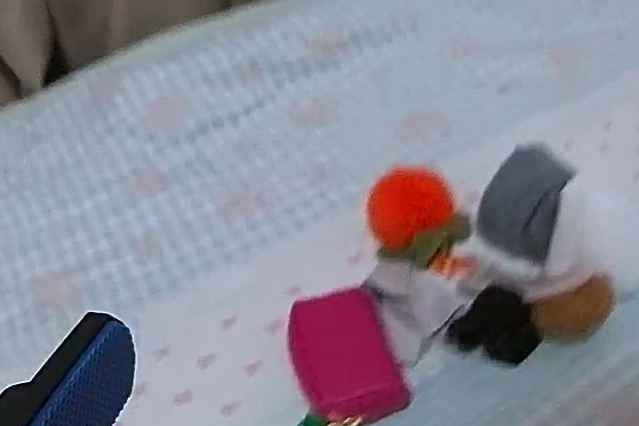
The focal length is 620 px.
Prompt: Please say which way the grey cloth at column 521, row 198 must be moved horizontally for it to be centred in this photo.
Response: left

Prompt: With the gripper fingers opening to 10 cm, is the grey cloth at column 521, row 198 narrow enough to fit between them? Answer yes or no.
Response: yes

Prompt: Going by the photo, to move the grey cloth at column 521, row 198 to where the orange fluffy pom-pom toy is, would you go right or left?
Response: left

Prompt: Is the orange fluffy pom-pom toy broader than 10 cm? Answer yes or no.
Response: no

